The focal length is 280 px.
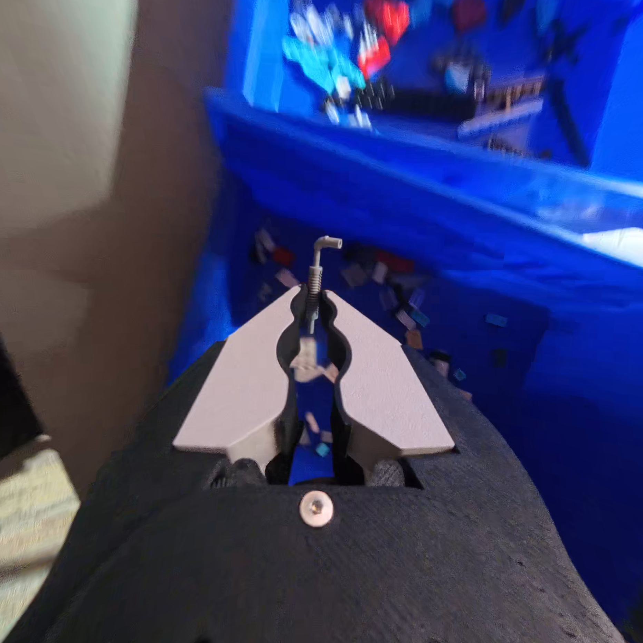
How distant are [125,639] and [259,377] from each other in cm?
5.2

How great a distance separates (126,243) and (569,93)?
14.91 inches

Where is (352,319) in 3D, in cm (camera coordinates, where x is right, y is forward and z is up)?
(1.2, 11.0, 0.1)

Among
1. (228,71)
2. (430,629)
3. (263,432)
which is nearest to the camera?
(430,629)

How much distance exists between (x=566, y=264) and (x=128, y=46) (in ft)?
1.12

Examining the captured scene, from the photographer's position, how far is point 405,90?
210mm

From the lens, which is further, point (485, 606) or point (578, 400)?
point (578, 400)

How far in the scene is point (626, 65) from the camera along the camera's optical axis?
0.22 metres

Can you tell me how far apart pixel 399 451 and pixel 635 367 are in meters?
0.21

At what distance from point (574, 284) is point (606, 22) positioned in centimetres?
22.2

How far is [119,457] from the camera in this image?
0.06m

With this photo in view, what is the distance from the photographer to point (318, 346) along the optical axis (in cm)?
23.8

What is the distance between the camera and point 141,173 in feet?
0.72

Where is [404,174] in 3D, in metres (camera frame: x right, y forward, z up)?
(0.038, 0.128, 0.068)

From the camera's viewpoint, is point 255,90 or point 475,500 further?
point 255,90

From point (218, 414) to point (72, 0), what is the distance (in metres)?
0.34

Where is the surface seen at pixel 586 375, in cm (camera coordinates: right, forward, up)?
(19.2, 20.6, -3.9)

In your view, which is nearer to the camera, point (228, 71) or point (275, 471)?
point (228, 71)

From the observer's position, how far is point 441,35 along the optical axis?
0.705ft

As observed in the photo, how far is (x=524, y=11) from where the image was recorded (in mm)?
215

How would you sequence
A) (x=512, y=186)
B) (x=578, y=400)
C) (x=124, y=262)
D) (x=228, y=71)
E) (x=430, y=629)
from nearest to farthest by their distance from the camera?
1. (x=430, y=629)
2. (x=512, y=186)
3. (x=228, y=71)
4. (x=578, y=400)
5. (x=124, y=262)

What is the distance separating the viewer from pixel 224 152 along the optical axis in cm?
15.6

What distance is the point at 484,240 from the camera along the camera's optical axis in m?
0.16
